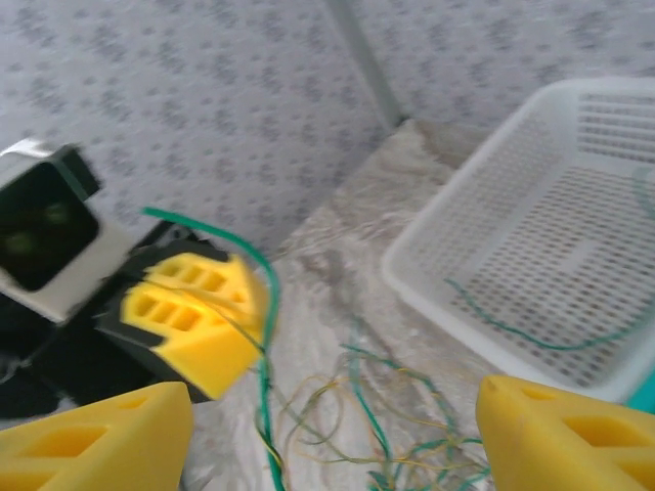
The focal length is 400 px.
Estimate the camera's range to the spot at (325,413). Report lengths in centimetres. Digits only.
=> 50.0
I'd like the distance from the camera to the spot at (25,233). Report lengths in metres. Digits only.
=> 0.152
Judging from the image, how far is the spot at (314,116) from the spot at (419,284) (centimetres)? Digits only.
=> 45.7
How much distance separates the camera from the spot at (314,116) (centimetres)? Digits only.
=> 79.3
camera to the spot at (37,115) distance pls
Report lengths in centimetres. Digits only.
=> 56.8
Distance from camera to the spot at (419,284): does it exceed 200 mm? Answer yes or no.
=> Yes
